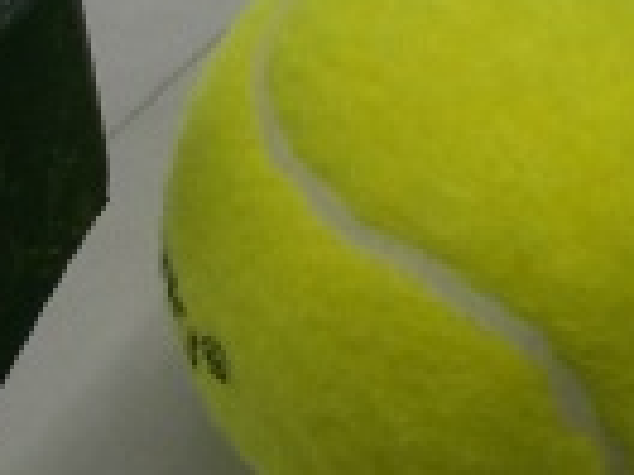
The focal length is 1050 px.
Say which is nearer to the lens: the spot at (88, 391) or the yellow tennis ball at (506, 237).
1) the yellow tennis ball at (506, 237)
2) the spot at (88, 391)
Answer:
1) the yellow tennis ball at (506, 237)
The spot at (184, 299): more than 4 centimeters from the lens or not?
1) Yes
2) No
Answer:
1) Yes
